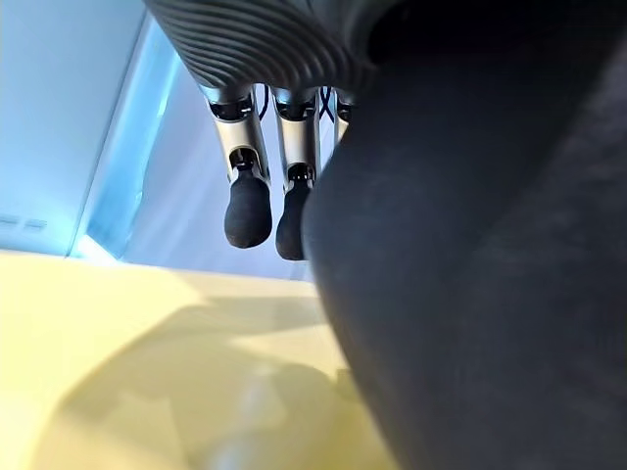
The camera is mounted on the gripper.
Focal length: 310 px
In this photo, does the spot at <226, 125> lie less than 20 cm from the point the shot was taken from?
Yes.
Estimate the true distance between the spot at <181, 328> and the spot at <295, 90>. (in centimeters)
11 cm.
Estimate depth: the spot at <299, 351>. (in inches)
6 in.
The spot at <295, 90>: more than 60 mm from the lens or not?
Yes.
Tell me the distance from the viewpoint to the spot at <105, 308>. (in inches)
5 in.
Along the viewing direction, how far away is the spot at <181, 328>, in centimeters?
14 cm.
